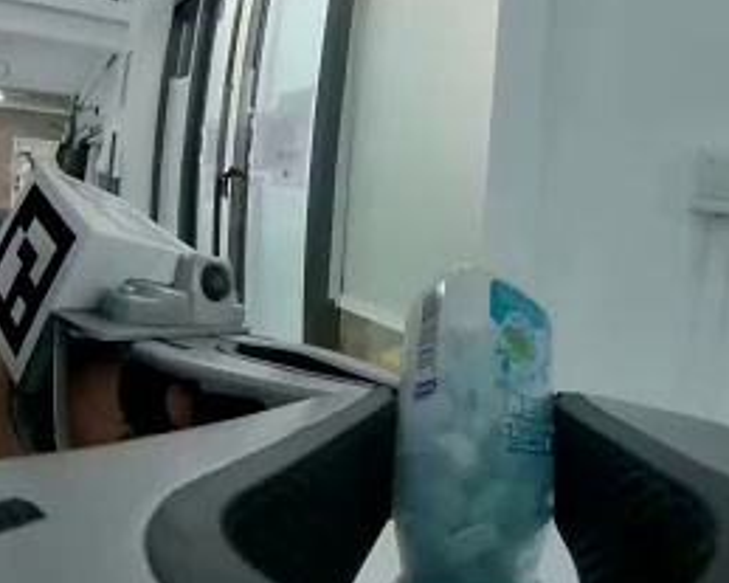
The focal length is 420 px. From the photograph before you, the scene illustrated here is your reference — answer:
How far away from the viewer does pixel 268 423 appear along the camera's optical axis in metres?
0.088

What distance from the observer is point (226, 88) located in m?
2.147

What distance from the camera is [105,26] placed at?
3746mm

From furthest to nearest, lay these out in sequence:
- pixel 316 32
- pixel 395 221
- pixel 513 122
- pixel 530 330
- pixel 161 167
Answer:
1. pixel 161 167
2. pixel 316 32
3. pixel 395 221
4. pixel 513 122
5. pixel 530 330

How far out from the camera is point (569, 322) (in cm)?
60.7

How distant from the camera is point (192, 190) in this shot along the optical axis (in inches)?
111.28

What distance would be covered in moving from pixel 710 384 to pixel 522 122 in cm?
47.8

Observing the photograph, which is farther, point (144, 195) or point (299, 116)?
point (144, 195)

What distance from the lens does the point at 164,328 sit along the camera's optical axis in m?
0.176

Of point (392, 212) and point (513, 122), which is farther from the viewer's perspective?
point (392, 212)

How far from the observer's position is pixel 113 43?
12.728ft

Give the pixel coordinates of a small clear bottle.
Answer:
(471, 432)

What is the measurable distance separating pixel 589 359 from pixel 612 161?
301 mm

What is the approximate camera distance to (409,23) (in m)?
1.226

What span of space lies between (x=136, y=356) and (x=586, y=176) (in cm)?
59.1

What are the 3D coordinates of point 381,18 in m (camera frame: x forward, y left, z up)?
(1.332, -0.020, 0.962)

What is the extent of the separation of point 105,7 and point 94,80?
104.3cm

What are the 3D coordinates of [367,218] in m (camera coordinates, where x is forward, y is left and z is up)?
(1.503, -0.005, 0.254)
